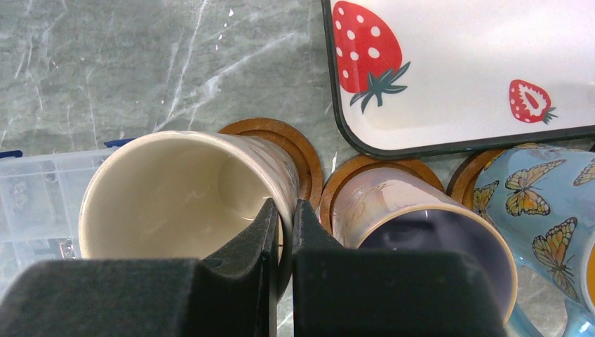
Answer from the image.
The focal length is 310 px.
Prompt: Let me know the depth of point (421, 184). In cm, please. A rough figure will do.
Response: It's 20 centimeters away.

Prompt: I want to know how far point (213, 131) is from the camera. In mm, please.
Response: Looks like 267 millimeters.

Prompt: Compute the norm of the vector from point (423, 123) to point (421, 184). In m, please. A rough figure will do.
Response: Around 0.07 meters.

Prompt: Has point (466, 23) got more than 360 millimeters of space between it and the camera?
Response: nope

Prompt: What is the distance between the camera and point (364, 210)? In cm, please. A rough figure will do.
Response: 17 centimeters, roughly.

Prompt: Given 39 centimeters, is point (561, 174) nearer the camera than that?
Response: yep

